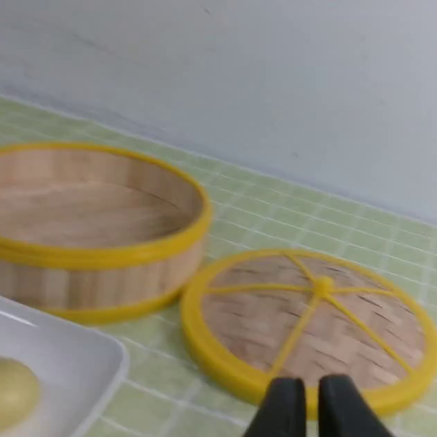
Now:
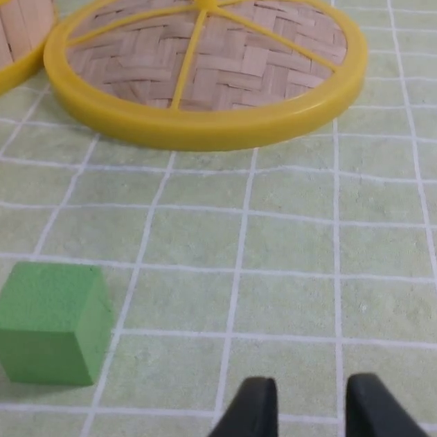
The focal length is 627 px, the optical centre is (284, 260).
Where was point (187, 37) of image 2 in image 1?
[298, 315]
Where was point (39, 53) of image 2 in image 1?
[179, 291]
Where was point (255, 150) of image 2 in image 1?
hidden
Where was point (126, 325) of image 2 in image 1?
out of view
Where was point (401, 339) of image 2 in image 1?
out of view
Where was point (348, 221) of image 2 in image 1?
out of view
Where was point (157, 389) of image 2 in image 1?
out of view
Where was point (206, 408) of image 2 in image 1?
out of view
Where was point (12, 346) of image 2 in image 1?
out of view
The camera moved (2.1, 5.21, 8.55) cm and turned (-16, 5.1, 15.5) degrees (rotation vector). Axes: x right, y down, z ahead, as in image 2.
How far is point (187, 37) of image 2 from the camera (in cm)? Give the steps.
In image 1: (298, 315)
Lens distortion: small
With the camera's turn undone = (298, 315) rotated by (16, -5.1, -15.5) degrees = (233, 142)
Parallax in y = 142 - 37 = 105 px
Pixels from centre = 142 - 260 = -118 px
Depth = (focal length · move down - pixels from centre · move ahead) / parallax = (627 · 5.21 - (-118) · 8.55) / 105 = (3266.67 - (-1008.9)) / 105 = 4275.57 / 105 = 40.7 cm
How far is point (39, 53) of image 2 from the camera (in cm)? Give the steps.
In image 1: (179, 291)
Lens distortion: small
With the camera's turn undone = (179, 291) rotated by (16, -5.1, -15.5) degrees = (107, 151)
Parallax in y = 151 - 53 = 98 px
Pixels from centre = 151 - 260 = -109 px
Depth = (focal length · move down - pixels from centre · move ahead) / parallax = (627 · 5.21 - (-109) · 8.55) / 98 = (3266.67 - (-931.95)) / 98 = 4198.62 / 98 = 42.8 cm
